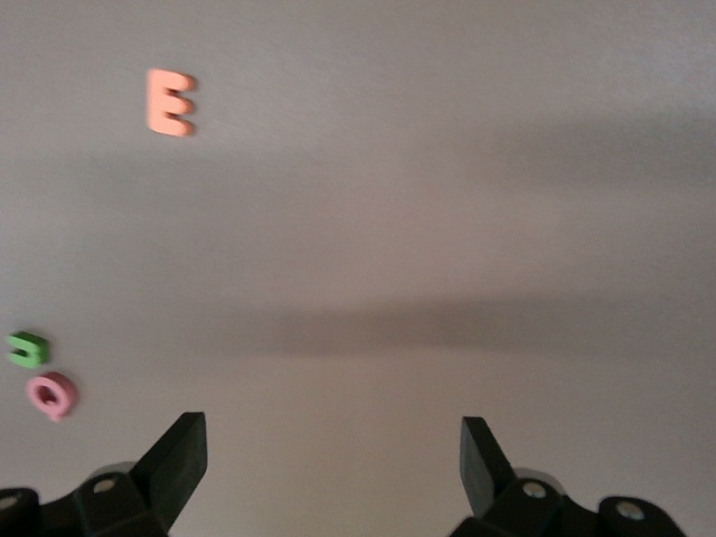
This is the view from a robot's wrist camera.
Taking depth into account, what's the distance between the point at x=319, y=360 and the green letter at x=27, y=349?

Around 214 millimetres, point to point.

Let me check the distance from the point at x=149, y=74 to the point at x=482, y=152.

Around 175 millimetres.

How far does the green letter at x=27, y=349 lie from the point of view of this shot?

Approximately 306 millimetres.

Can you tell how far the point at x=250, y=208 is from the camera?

Estimated at 245 millimetres.

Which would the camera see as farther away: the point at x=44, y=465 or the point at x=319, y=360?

The point at x=44, y=465.

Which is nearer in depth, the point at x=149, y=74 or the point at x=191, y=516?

The point at x=149, y=74 is in front.

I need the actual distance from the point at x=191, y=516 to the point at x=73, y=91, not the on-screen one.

Somewhere around 312 millimetres.

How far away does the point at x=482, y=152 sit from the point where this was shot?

Its depth is about 213 millimetres.

